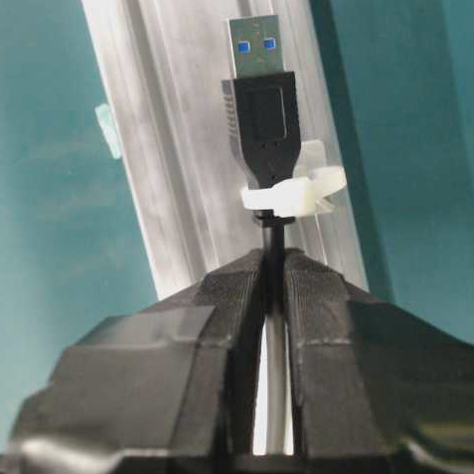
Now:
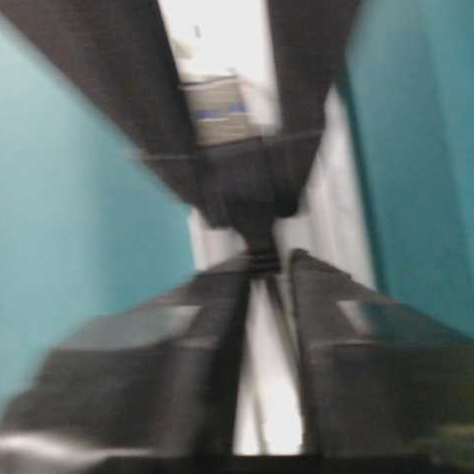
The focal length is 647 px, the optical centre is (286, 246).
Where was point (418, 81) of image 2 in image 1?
out of view
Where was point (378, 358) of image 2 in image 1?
on the gripper
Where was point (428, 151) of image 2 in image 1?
out of view
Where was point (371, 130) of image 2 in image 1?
out of view
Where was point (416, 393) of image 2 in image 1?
on the gripper
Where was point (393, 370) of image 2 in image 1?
on the gripper
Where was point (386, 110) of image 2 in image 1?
out of view
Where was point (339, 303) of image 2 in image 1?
on the gripper
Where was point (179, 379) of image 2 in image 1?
on the gripper
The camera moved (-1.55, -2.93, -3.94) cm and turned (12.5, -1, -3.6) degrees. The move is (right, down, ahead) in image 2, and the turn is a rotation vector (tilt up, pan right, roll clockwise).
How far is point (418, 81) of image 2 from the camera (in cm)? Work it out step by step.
Match in image 1: out of view, so can't triangulate
Estimated depth ≈ 25.4 cm
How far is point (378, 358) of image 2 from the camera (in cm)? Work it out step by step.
Match in image 1: it moves with the camera, so can't triangulate
Estimated depth ≈ 8.7 cm
